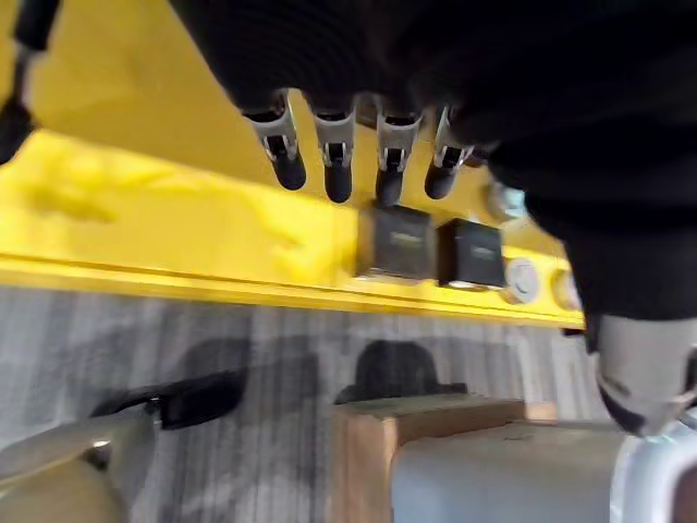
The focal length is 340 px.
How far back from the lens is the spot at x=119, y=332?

About 50.5 cm.

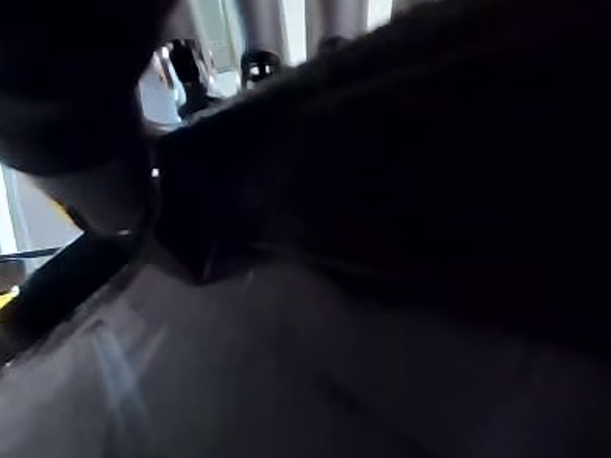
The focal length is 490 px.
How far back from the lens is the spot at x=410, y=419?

About 8.4 cm.

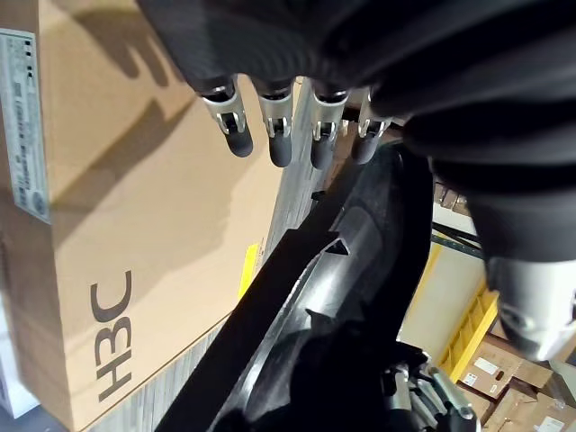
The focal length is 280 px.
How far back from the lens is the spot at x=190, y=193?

About 30.3 cm.

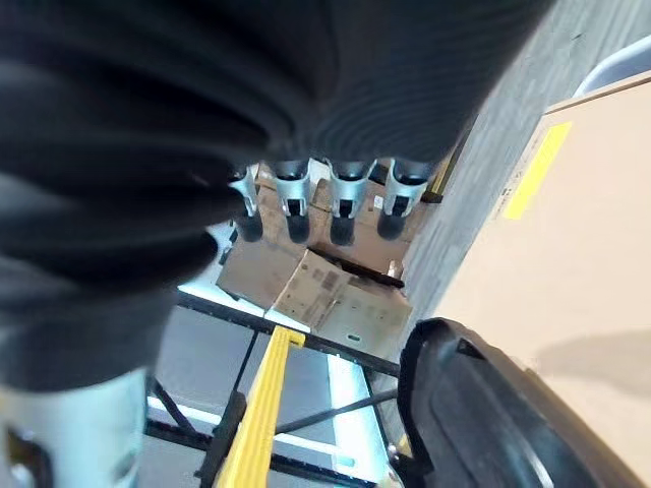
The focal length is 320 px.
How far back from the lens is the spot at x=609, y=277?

About 24.7 cm.

